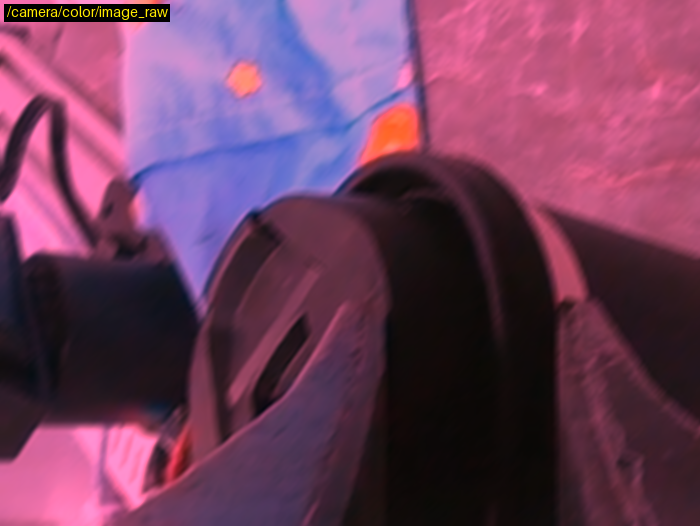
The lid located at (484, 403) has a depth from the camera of 14.1 centimetres.
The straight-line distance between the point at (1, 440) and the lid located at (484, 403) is 28.4 centimetres.
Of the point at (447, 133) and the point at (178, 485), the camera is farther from the point at (447, 133).
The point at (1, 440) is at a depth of 39.1 centimetres.
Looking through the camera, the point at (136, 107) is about 41.7 centimetres away.
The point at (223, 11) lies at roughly 41.2 centimetres from the camera.
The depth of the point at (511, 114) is 33.1 centimetres.
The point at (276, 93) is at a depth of 39.7 centimetres.
